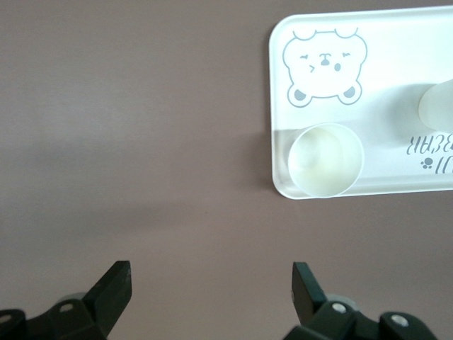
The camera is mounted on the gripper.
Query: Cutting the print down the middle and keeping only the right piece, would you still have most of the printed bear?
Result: yes
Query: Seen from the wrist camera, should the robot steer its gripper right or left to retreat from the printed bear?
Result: left
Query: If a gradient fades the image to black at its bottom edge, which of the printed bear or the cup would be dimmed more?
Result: the cup
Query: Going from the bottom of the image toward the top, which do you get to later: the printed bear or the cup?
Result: the printed bear
